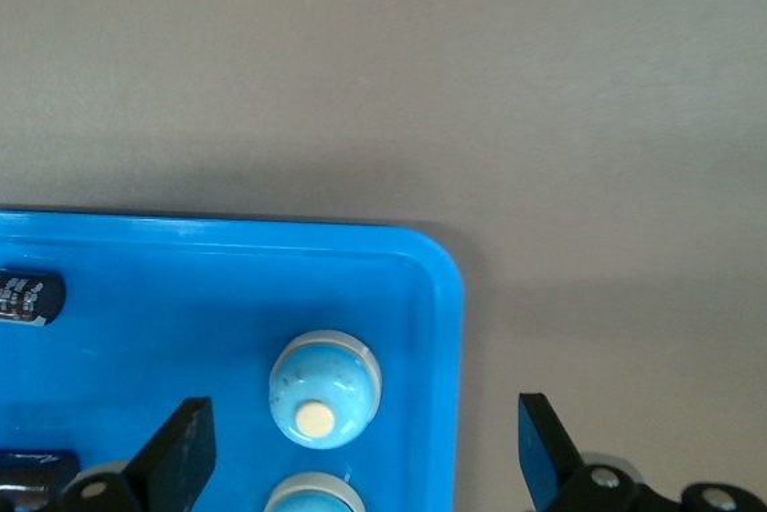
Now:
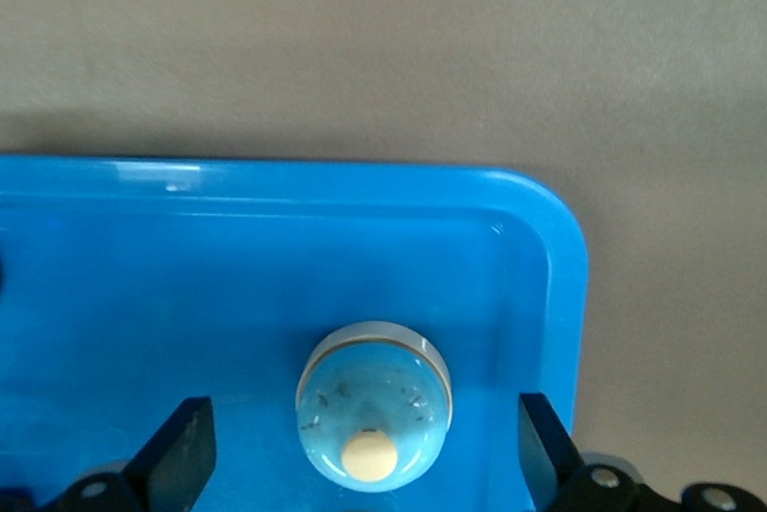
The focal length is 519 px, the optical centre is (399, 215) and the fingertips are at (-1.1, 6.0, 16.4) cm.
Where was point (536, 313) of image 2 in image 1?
[429, 324]
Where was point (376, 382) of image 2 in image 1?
[321, 370]
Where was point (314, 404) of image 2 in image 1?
[280, 384]
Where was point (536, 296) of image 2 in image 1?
[429, 312]
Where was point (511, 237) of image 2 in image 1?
[416, 273]
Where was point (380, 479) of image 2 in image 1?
[322, 436]
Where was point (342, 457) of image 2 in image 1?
[296, 420]
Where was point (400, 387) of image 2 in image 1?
[337, 373]
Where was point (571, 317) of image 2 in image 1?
[451, 327]
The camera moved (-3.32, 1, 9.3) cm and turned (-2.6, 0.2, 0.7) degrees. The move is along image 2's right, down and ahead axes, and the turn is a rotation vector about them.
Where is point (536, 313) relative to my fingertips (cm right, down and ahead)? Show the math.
Same point in image 1: (429, 324)
Lens distortion: small
Corrected for the turn = (429, 324) rotated by (2.6, -0.2, -0.7) degrees = (428, 299)
Disparity in x = 428 − 536 = -108 px
Pixels from centre = 428 − 399 = 29 px
Depth = (focal length × move right − pixels from centre × move ahead) ÷ disparity = (519 × (-3.32) − 29 × 9.3) ÷ (-108) = (-1723.08 − 269.7) ÷ (-108) = -1992.78 ÷ (-108) = 18.5 cm
Right of the camera = (x − centre x) × depth ÷ focal length = (536 − 399) × 18.5 ÷ 519 = 4.9 cm
Down from the camera = (y − centre y) × depth ÷ focal length = (313 − 215) × 18.5 ÷ 519 = 3.5 cm
From the fingertips = (right, down, depth) − fingertips = (4.9, 3.5, 18.5) − (-1.1, 6.0, 16.4) = (6.0, -2.5, 2.1) cm
Between the fingers? no
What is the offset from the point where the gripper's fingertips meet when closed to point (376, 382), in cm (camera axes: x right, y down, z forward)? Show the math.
Same point in image 1: (321, 370)
Lens distortion: small
Corrected for the turn = (321, 370) rotated by (2.6, -0.2, -0.7) degrees = (322, 346)
Disparity in x = 322 − 376 = -54 px
Pixels from centre = 322 − 399 = -77 px
Depth = (focal length × move right − pixels from centre × move ahead) ÷ disparity = (519 × (-3.32) − (-77) × 9.3) ÷ (-54) = (-1723.08 − (-716.1)) ÷ (-54) = -1006.98 ÷ (-54) = 18.6 cm
Right of the camera = (x − centre x) × depth ÷ focal length = (376 − 399) × 18.6 ÷ 519 = -0.8 cm
Down from the camera = (y − centre y) × depth ÷ focal length = (382 − 215) × 18.6 ÷ 519 = 6.0 cm
From the fingertips = (right, down, depth) − fingertips = (-0.8, 6.0, 18.6) − (-1.1, 6.0, 16.4) = (0.3, 0.0, 2.2) cm
Between the fingers? no
